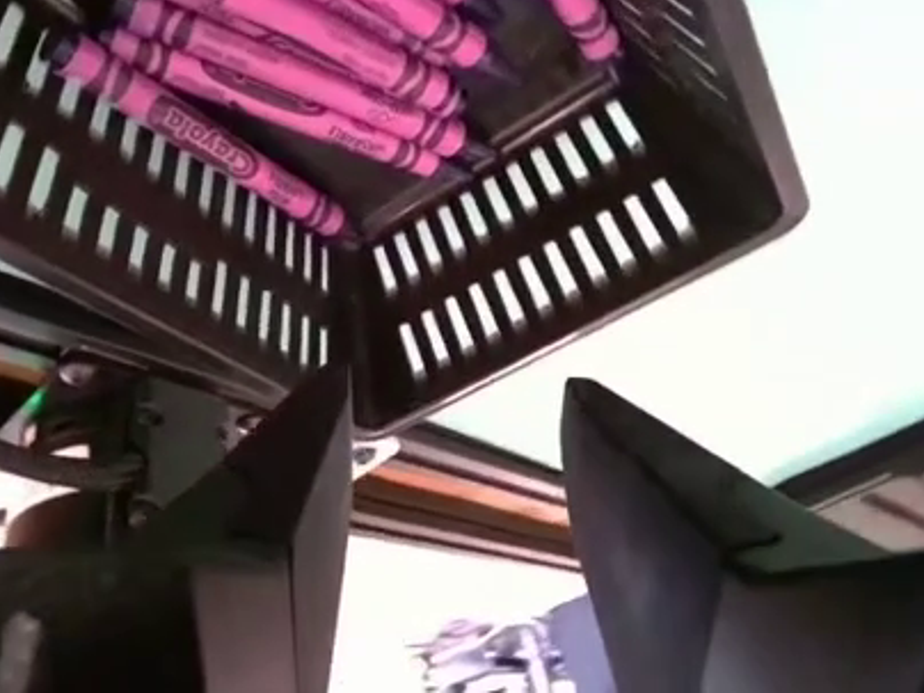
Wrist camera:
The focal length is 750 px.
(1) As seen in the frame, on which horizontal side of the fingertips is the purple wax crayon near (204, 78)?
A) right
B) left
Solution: B) left
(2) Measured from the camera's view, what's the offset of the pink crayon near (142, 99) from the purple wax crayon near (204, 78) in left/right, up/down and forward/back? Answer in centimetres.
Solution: Left by 1.0 cm; down by 0.5 cm; back by 0.5 cm.
